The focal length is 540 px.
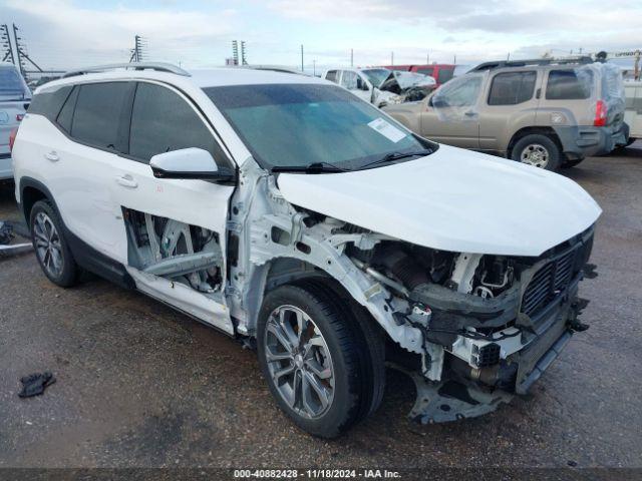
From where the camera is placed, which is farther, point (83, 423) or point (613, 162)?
point (613, 162)

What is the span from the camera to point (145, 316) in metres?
4.21

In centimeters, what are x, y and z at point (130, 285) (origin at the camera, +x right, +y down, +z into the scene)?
(-137, 32, 387)

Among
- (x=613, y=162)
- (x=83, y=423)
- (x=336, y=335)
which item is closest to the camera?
(x=336, y=335)

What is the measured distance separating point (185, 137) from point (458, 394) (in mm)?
2140

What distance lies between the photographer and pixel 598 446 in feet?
9.02

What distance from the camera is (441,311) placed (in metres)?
2.32

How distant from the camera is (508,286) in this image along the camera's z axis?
2480 millimetres

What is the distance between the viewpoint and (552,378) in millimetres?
3338

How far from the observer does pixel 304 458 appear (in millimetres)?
2682

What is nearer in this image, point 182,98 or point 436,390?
point 436,390

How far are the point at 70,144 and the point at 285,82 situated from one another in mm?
1762

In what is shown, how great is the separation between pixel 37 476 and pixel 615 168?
35.3 feet

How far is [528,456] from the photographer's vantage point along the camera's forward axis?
269 cm

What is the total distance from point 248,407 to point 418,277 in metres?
1.31

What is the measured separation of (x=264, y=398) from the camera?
3156 millimetres

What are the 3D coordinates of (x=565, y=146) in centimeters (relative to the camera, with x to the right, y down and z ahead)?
(390, -150, 858)

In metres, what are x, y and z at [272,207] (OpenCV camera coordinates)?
(-0.26, -0.17, 2.83)

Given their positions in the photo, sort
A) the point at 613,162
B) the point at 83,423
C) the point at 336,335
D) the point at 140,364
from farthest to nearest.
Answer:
the point at 613,162 → the point at 140,364 → the point at 83,423 → the point at 336,335

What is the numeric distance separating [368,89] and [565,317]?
14.5 metres

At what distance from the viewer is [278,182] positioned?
2.76 metres

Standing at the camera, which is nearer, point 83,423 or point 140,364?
point 83,423

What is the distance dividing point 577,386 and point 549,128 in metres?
6.59
